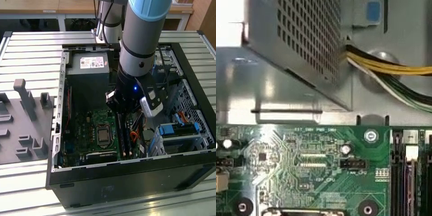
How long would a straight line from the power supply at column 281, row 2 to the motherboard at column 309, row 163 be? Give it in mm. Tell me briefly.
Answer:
Best guess: 131 mm.
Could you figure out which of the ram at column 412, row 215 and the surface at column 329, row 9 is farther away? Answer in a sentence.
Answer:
The ram at column 412, row 215 is farther.
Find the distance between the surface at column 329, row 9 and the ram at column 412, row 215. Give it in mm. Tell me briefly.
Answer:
Approximately 118 mm.
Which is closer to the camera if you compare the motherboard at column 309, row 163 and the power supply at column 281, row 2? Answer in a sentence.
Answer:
The power supply is closest.
